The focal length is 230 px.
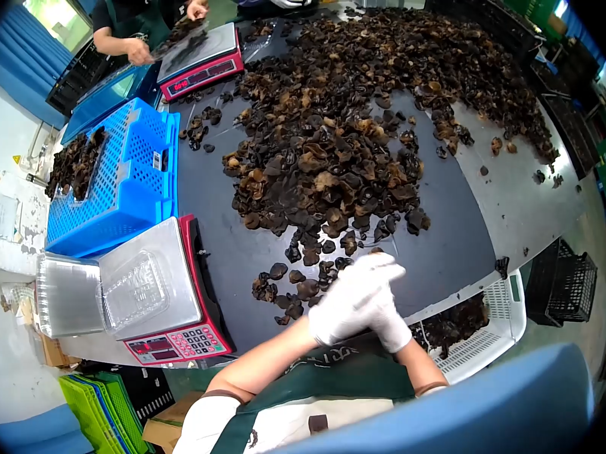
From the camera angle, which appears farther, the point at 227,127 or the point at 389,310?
the point at 227,127

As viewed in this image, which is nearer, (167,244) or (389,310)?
(389,310)

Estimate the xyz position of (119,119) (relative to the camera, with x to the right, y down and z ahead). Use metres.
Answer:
(-0.519, -0.313, 0.457)

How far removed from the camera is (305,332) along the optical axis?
29.4cm

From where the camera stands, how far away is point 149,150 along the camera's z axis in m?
0.520

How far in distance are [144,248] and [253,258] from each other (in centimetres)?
24.3

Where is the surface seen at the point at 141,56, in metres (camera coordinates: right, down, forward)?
(-0.504, -0.553, 0.454)

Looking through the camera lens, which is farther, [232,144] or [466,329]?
[466,329]

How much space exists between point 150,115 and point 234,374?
66.6 centimetres

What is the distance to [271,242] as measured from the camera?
0.497 m

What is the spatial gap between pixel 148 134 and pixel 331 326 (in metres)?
0.639

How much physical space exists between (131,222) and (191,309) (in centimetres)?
28.6

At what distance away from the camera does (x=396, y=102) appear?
53.7 centimetres

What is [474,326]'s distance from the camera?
787mm

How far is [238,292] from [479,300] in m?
1.052

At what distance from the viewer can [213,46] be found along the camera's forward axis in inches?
21.56

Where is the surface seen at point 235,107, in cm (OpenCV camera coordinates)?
(-19.5, -35.4, 59.9)

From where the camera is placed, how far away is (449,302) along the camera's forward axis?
1.402ft

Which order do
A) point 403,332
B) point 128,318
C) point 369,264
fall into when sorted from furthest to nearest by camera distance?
point 128,318 > point 403,332 > point 369,264

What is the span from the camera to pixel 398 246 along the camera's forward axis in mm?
459

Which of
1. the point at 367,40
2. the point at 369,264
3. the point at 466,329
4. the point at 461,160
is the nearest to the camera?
the point at 369,264

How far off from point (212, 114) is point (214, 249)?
15.31 inches

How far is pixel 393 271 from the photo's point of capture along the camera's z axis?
28.7 cm
